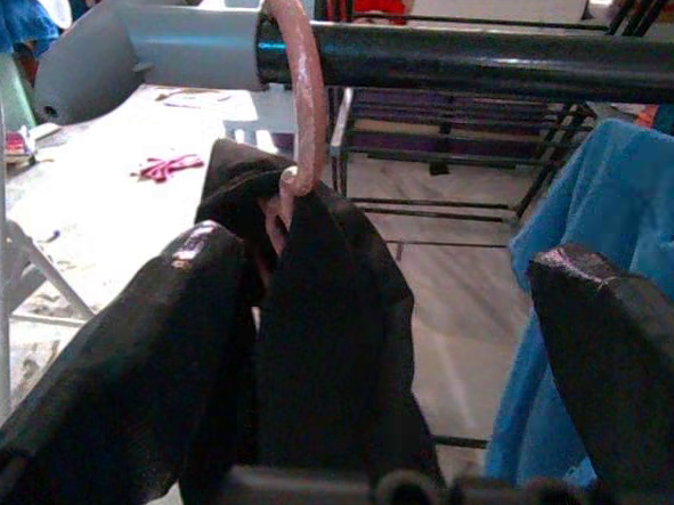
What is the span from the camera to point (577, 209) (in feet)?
0.88

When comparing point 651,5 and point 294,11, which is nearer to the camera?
point 294,11

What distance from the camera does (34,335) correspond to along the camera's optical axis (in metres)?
1.09

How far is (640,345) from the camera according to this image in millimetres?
64

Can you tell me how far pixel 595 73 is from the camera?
125mm

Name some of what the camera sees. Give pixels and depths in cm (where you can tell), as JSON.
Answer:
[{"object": "black garment", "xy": [324, 320]}, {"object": "pink hook", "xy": [301, 104], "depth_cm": 11.9}, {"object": "rail", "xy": [495, 64], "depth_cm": 12.6}]

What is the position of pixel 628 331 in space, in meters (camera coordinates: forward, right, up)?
(0.067, 0.043, -0.012)

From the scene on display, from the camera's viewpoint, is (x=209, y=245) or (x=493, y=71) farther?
(x=493, y=71)

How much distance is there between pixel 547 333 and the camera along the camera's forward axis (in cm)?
9.3

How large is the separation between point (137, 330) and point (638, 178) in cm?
26.4

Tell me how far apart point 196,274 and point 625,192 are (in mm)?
251

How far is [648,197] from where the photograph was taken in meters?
0.24

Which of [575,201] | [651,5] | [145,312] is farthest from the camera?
[651,5]

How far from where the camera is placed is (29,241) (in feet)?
2.29

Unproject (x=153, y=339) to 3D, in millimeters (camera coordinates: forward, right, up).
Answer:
(63, -25, -12)

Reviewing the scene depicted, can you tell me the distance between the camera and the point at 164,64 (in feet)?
0.41

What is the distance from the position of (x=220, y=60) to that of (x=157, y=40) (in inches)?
0.65

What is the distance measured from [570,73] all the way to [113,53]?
12.2 cm
